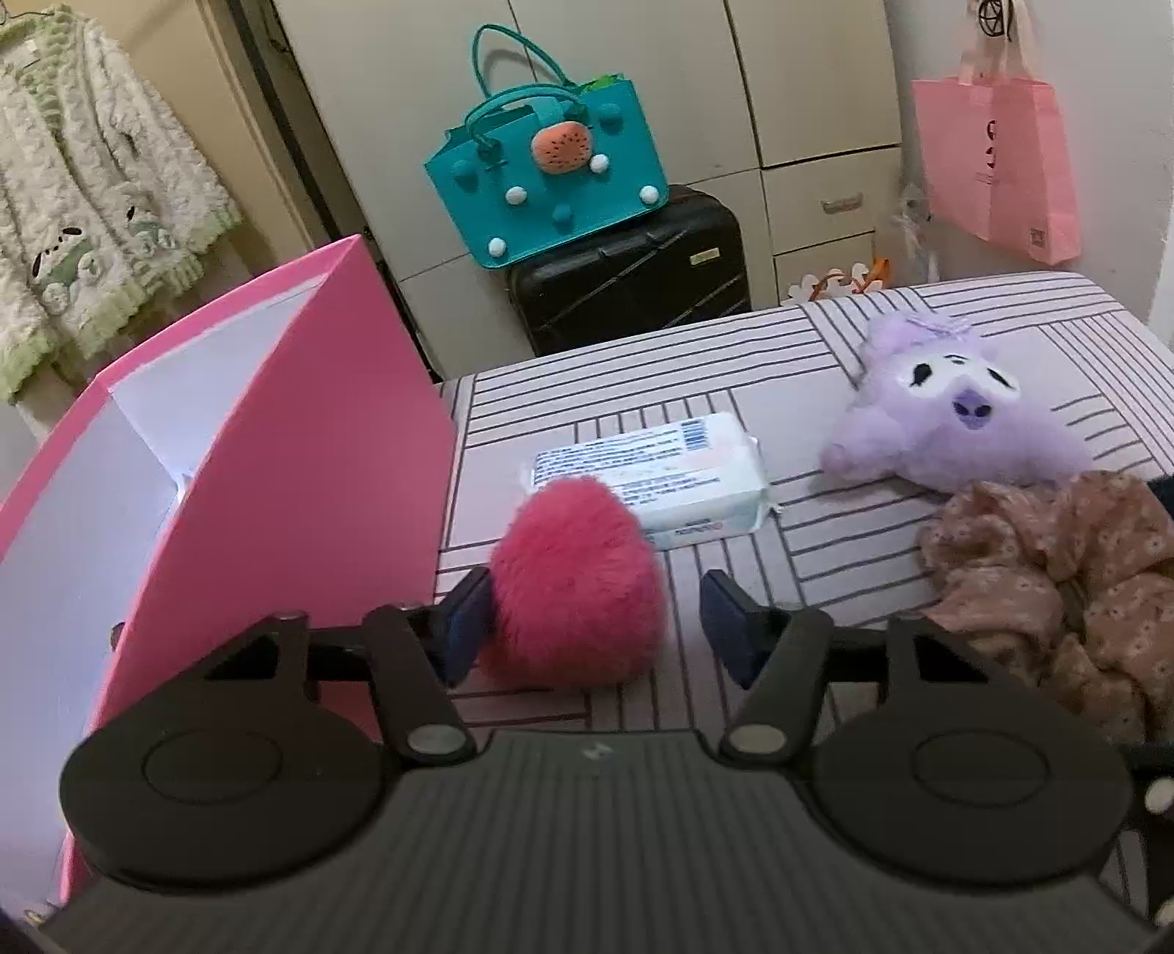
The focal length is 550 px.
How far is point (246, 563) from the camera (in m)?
0.099
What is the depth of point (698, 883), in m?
0.035
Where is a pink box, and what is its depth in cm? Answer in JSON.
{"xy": [263, 459], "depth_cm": 11.3}
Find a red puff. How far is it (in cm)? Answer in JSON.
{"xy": [572, 568], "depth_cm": 13.9}
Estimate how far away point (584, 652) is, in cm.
13.5
